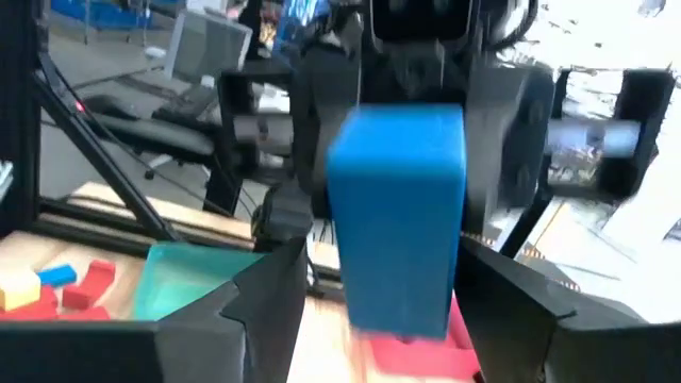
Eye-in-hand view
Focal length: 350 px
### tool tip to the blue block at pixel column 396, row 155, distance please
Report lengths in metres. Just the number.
0.044

